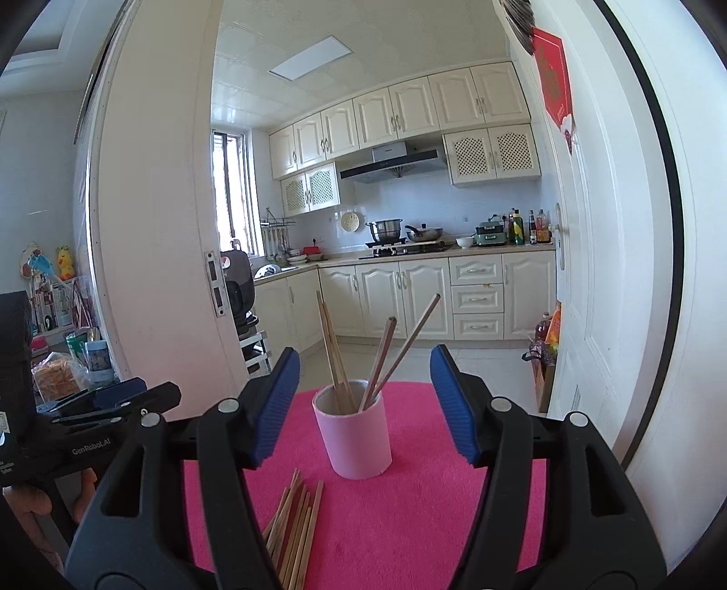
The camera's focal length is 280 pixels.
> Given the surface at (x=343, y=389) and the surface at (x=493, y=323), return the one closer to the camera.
The surface at (x=343, y=389)
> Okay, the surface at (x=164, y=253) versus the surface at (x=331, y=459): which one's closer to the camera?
The surface at (x=331, y=459)
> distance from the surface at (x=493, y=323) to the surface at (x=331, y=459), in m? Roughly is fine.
1.9 m
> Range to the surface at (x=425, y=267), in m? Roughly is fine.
2.1 m
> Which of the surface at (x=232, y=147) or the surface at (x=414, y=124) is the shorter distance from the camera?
The surface at (x=414, y=124)
